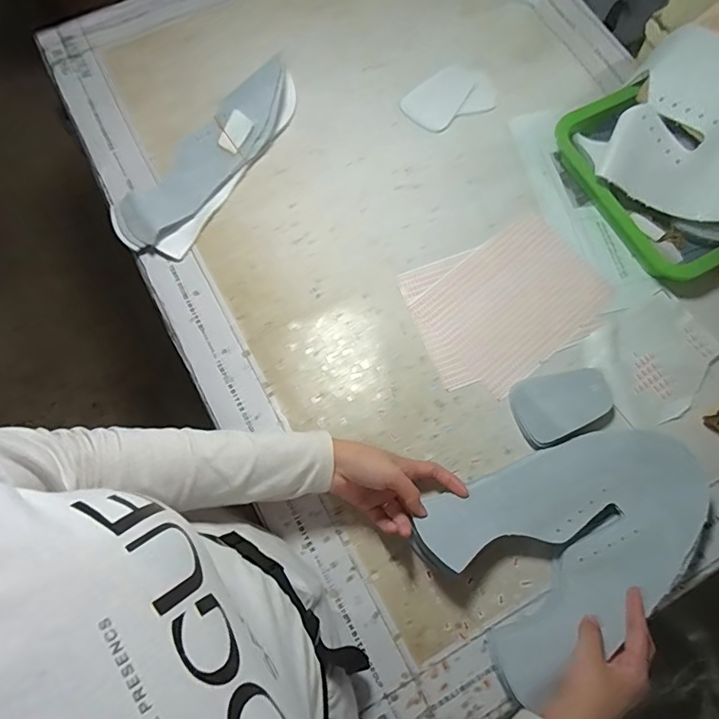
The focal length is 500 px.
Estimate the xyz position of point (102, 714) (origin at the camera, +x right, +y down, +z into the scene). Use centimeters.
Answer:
(-9.2, 12.8, 17.5)

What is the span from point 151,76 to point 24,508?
66.8 centimetres

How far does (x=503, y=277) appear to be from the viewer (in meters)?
0.597

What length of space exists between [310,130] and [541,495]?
534 mm

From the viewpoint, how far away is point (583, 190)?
0.631m

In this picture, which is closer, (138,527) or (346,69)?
(138,527)

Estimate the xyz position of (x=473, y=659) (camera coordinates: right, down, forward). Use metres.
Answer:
(0.110, 0.290, 0.455)

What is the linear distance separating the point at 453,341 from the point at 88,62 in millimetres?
624

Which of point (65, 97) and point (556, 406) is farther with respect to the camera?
point (65, 97)

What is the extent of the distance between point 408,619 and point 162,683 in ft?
1.057

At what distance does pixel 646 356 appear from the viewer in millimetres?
557

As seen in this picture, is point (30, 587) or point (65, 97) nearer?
point (30, 587)

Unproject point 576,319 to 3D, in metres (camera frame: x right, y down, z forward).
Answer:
(0.255, -0.046, 0.576)

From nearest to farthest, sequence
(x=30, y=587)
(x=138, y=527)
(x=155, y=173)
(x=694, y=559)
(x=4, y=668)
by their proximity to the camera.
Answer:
(x=4, y=668)
(x=30, y=587)
(x=138, y=527)
(x=694, y=559)
(x=155, y=173)

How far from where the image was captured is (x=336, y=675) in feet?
1.290

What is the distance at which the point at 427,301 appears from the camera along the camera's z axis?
1.936 ft

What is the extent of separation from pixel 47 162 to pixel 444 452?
74.80 inches

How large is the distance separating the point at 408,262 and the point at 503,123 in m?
0.245

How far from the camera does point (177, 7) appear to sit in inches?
29.50

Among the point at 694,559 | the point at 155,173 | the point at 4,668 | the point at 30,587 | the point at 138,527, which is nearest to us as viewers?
the point at 4,668

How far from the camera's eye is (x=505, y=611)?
1.542 feet

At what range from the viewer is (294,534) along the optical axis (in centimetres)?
50.1

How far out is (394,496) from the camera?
0.485m
